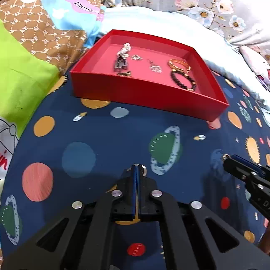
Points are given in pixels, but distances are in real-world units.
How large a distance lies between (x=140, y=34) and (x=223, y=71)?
0.293 metres

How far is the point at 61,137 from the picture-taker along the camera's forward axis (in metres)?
0.144

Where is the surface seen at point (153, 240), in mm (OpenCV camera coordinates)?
(20, 115, 104)

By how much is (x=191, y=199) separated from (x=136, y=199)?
0.099 m

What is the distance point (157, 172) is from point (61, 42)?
310 mm

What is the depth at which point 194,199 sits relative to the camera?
0.134 metres

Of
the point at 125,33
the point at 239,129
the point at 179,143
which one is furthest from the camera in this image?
the point at 125,33

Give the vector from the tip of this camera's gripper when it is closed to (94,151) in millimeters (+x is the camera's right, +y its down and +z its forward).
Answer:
(-48, -16, 13)

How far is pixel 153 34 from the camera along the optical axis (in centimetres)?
29.2

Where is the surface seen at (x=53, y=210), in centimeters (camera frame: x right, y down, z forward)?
(-8.9, 8.2, 10.0)

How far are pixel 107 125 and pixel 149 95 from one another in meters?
0.069

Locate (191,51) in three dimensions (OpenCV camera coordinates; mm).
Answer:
(161, -242, 284)

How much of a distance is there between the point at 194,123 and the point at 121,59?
19.3 cm

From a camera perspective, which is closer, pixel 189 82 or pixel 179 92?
pixel 179 92

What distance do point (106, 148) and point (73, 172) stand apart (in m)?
0.049

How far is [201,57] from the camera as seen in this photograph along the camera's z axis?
0.987 ft

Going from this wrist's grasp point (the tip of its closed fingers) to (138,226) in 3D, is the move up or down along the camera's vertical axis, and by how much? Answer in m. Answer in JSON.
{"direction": "down", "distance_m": 0.062}

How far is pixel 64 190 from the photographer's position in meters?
0.115

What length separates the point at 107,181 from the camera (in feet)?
0.425

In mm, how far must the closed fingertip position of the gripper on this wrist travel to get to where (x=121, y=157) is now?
25

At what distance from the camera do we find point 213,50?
39.8 cm

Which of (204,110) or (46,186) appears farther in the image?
(204,110)

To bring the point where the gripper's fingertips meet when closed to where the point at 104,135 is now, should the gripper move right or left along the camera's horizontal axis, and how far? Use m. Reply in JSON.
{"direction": "left", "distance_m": 0.039}

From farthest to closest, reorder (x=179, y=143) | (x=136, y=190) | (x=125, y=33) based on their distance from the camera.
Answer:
(x=125, y=33) → (x=179, y=143) → (x=136, y=190)

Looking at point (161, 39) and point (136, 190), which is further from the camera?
point (161, 39)

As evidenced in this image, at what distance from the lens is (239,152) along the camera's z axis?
182 millimetres

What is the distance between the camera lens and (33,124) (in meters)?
0.144
